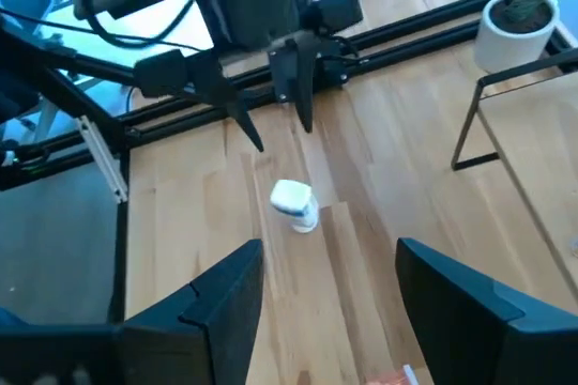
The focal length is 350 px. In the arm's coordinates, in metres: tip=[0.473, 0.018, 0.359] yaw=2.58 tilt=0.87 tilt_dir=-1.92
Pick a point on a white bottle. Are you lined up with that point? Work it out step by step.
White bottle: at (297, 199)
Spot straight below the gripper: (384, 343)
Error right in the image ≈ -0.081 m
Error up in the image ≈ 0.151 m
Image right, in the arm's axes = (cos(yaw), sin(yaw)) = (cos(2.58), sin(2.58)) = (-0.846, 0.533)
Image up, in the arm's axes = (-sin(yaw), cos(yaw)) = (-0.533, -0.846)
Move = error right × image right + error up × image up = -0.081 × (-0.846, 0.533) + 0.151 × (-0.533, -0.846) = (-0.012, -0.171) m
Goal = tip + move = (0.473, 0.018) + (-0.012, -0.171) = (0.461, -0.153) m
Distance to move = √((-0.012)² + (-0.171)²) = 0.171 m
Lined up (within 0.02 m)? 0.171 ≥ 0.02, so no
